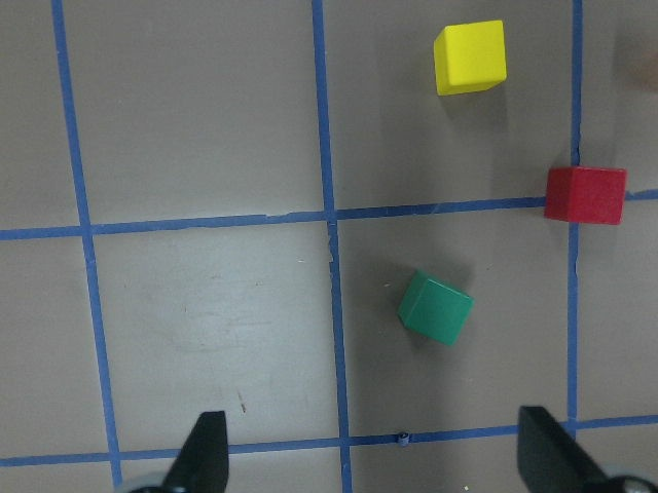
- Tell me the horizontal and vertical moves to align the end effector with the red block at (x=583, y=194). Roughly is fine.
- Right: 8 in, up: 3 in.
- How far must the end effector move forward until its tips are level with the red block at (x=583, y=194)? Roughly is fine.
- 11 in.
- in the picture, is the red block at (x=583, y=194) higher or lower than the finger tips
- Higher.
